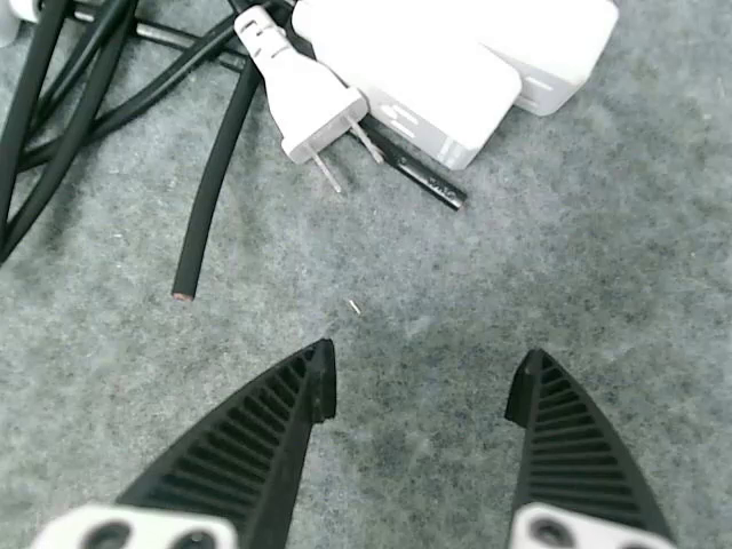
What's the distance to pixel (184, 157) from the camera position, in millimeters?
143mm

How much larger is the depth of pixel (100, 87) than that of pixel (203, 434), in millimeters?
49mm

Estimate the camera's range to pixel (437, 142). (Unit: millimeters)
129mm

